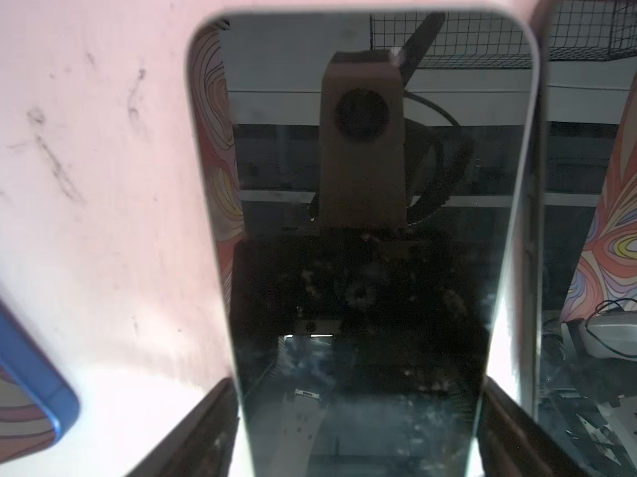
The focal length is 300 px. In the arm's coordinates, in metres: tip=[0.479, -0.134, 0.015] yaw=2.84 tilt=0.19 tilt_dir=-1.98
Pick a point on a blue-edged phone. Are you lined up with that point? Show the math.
Blue-edged phone: at (1, 403)
Going straight down, the gripper lands at: (353, 396)
Gap right in the picture ~ -0.106 m
Gap up in the picture ~ 0.004 m
Picture right, in the arm's axes = (cos(yaw), sin(yaw)) = (cos(2.84), sin(2.84)) = (-0.955, 0.297)
Picture up, in the arm's axes = (-sin(yaw), cos(yaw)) = (-0.297, -0.955)
Move = gap right * picture right + gap up * picture up = -0.106 * (-0.955, 0.297) + 0.004 * (-0.297, -0.955) = (0.100, -0.035) m
New position = tip + move = (0.479, -0.134) + (0.100, -0.035) = (0.579, -0.169) m
Length of the move = sqrt(0.100**2 + (-0.035)**2) = 0.106 m
Lined up (within 0.02 m)? 0.106 >= 0.02, so no
